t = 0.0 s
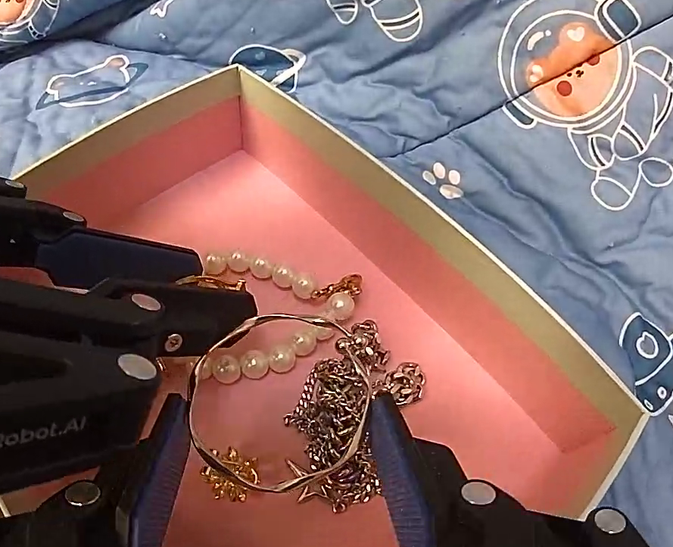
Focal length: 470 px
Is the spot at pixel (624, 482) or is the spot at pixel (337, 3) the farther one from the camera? spot at pixel (337, 3)
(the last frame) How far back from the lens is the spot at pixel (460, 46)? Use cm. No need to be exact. 20
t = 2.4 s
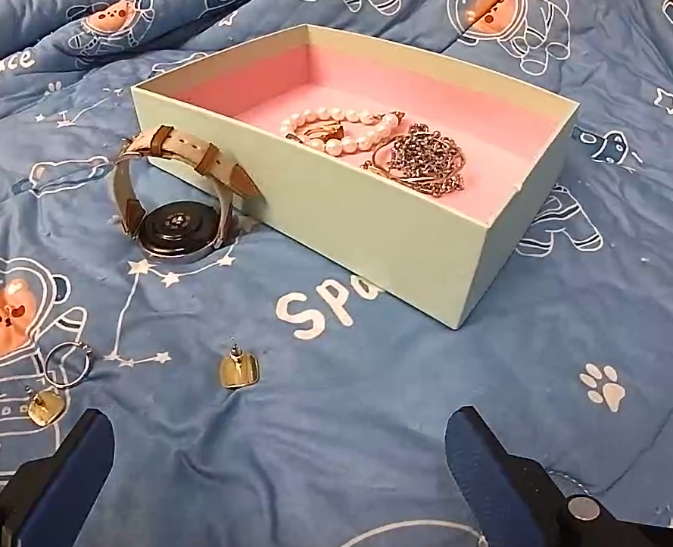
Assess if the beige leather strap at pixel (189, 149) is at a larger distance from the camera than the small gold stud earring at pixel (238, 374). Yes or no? yes
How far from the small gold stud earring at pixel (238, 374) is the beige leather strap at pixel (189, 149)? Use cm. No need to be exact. 9
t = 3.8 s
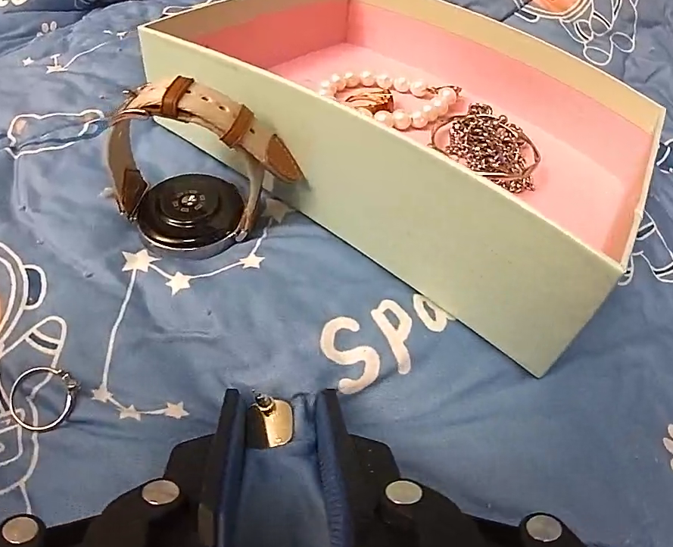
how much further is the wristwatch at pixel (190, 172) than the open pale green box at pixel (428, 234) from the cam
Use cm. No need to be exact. 5
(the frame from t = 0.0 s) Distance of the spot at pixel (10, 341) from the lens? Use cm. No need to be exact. 6
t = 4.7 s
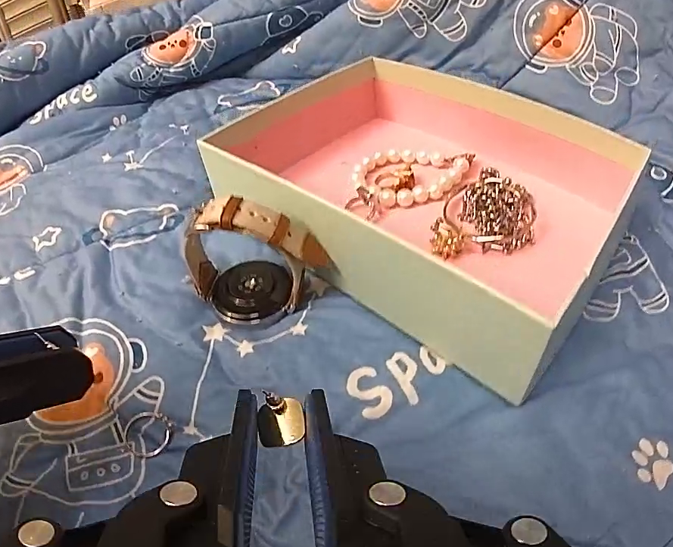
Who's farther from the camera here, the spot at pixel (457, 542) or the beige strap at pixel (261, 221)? beige strap at pixel (261, 221)
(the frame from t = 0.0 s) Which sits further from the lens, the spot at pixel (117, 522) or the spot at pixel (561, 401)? spot at pixel (561, 401)
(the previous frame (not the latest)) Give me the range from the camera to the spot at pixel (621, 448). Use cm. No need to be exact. 12
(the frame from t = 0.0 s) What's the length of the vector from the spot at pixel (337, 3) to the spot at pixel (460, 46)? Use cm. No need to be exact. 6
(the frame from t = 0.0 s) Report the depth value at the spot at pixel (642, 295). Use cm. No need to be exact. 19
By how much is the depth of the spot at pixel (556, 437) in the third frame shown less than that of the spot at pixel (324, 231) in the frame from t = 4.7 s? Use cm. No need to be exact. 8
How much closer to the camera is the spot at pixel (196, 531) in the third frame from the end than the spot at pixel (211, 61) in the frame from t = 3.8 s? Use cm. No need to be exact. 4
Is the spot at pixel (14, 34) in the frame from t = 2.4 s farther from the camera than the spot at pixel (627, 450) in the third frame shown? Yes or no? yes
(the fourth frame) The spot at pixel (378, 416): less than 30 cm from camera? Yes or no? yes
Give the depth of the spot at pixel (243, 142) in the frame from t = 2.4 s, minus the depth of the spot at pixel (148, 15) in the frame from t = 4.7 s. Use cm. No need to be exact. -19
